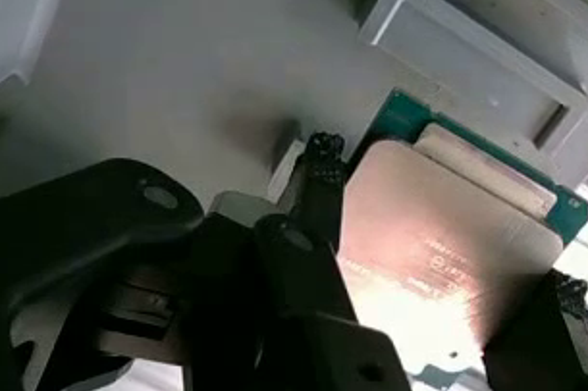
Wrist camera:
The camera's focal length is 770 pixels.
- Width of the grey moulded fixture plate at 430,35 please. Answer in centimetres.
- Probably around 1.7 cm.
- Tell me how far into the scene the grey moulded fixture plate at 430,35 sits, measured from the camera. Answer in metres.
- 0.181 m.
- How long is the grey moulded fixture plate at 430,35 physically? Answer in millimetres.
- Maybe 58 mm.
